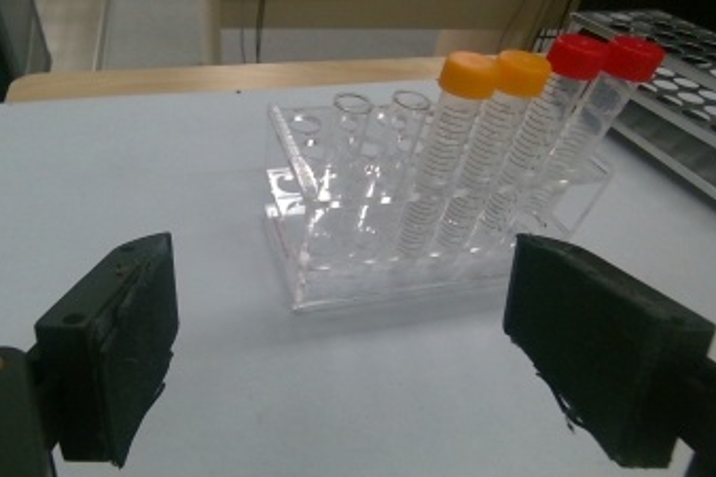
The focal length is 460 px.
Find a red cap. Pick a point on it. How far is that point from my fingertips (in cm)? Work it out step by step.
Where the fingertips would meet: pixel (335, 262), depth ≈ 11.2 cm
Red cap: pixel (577, 56), depth ≈ 17.6 cm
Ahead = object depth - fingertip depth = 17.6 - 11.2 = 6.4 cm
Right of the fingertips ≈ 10.0 cm
Down from the fingertips ≈ -7.9 cm
Distance = sqrt(ahead^2 + right^2 + down^2) = sqrt(6.4^2 + 10.0^2 + (-7.9)^2) = 14.3 cm
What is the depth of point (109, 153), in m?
0.319
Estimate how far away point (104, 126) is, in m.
0.345
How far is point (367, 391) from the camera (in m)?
0.206
